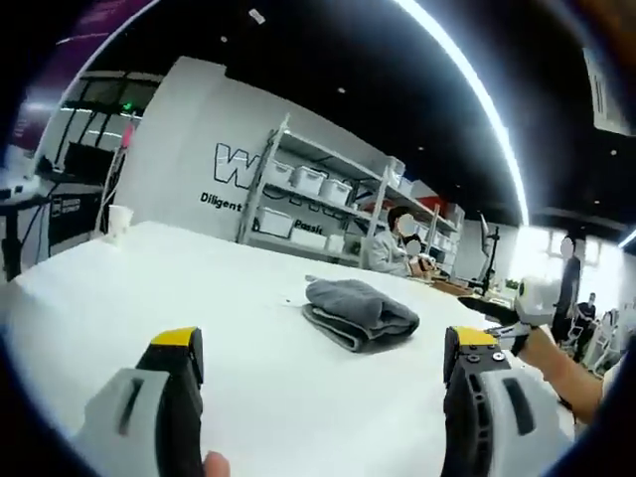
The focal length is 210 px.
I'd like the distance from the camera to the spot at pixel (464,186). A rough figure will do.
375 cm
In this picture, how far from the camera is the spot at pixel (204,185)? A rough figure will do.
216 cm
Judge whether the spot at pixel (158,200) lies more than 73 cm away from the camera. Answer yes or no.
yes
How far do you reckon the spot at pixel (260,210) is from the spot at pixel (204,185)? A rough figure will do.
78 cm
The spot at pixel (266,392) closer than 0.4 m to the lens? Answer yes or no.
yes
